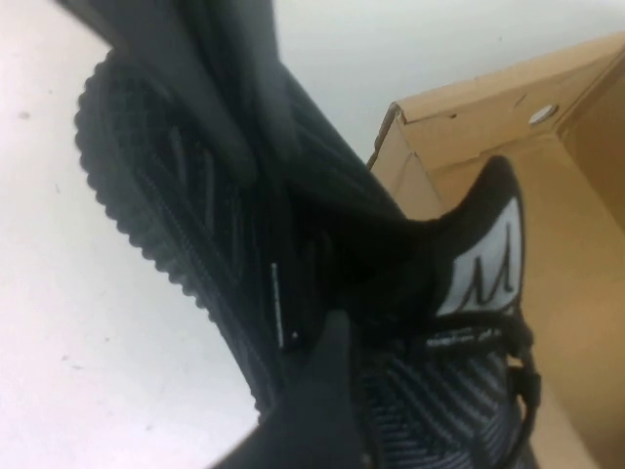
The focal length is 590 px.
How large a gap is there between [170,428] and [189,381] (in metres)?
0.034

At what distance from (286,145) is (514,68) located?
0.305 metres

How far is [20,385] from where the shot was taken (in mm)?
420

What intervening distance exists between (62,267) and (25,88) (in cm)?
17.2

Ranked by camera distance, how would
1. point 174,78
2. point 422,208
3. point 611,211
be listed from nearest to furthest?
point 174,78
point 422,208
point 611,211

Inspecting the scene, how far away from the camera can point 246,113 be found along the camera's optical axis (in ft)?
0.467

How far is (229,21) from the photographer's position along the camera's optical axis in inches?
5.20

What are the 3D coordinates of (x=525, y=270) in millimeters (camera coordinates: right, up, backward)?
(181, -24, -482)

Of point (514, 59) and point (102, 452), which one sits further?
point (514, 59)

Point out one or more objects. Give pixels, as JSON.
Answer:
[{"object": "white tongue label", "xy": [488, 269]}]

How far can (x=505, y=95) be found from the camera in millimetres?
415

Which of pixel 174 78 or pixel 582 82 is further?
pixel 582 82

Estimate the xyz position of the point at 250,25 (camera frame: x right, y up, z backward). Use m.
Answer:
(-0.012, 0.049, -0.133)

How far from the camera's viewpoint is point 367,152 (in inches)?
20.45

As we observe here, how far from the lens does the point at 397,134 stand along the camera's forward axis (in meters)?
0.394

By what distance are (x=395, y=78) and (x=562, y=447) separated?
35.2 centimetres

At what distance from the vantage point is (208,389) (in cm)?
42.9

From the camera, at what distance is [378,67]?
558 millimetres
